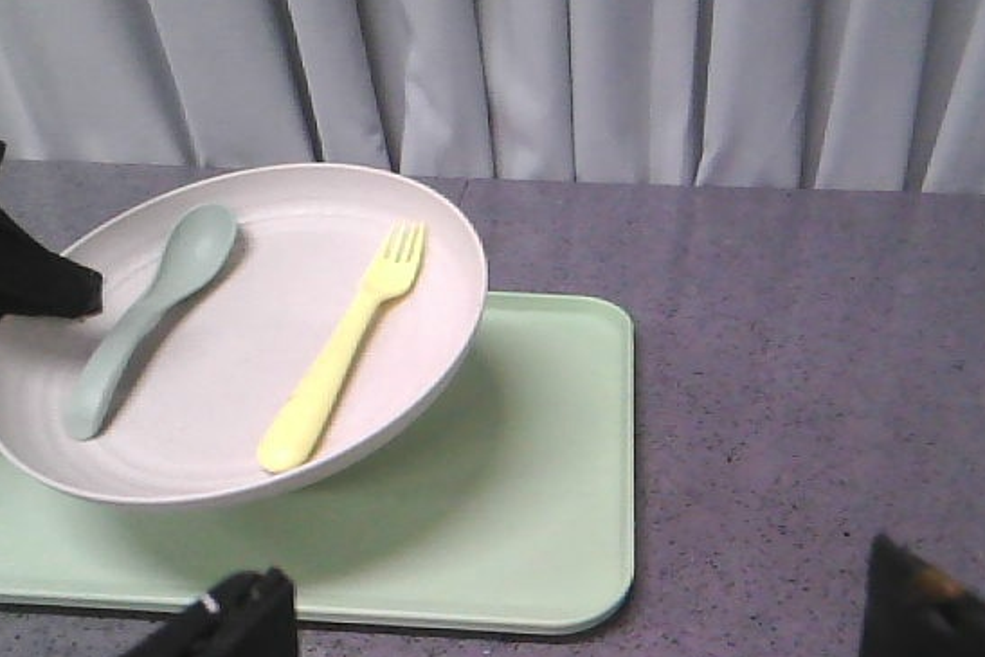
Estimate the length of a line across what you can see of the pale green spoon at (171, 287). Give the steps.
True span ≈ 14.2 cm
Edges: (74, 436), (224, 207)
Span in the image = √((224 − 74)² + (436 − 207)²) = 274 px
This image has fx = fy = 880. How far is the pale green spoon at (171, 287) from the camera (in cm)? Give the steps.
Depth = focal length × true span ÷ span in the image = 880 × 14.2 ÷ 274 = 45.6 cm
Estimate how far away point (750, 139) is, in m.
0.72
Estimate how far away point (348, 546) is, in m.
0.40
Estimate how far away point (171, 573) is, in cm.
38.5
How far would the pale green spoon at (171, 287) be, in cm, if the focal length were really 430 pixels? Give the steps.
Depth = focal length × true span ÷ span in the image = 430 × 14.2 ÷ 274 = 22.3 cm
